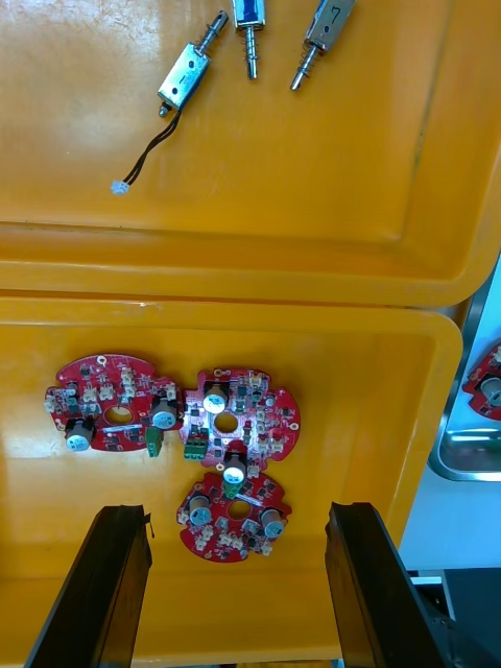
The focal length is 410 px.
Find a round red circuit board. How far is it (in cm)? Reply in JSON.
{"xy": [266, 423], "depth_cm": 29.6}
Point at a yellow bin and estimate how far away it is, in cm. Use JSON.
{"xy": [371, 404], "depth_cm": 30.1}
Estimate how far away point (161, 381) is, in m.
0.278
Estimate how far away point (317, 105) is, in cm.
23.1
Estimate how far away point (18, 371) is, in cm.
27.9
